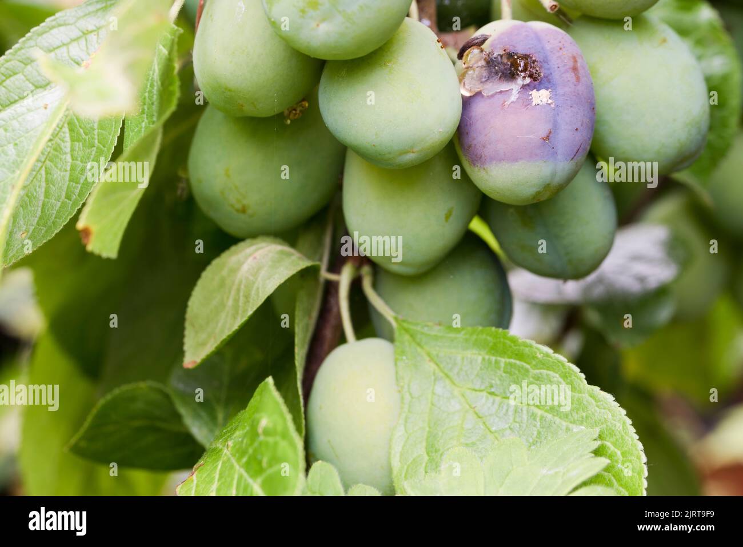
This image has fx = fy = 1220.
How much distance separates the camera from the green plum seen at x=356, y=412? [cm] Number only.
29.3

How much distance separates the camera from the twig seen at x=327, y=326? [cm] Number only.
32.6

How much distance separates the camera from the plum stem seen at x=344, y=299? [cm] Number only.
32.0

How much distance separates the camera from the plum seen at x=523, y=110? [cm] Number only.
27.5

How much distance separates the camera from the spot at pixel x=482, y=165? [cm] Number only.
27.9

How much distance separates the camera from the spot at pixel x=628, y=212? [cm] Number only.
46.8

Camera distance of the spot at pixel x=692, y=210? [cm] Number only.
46.6

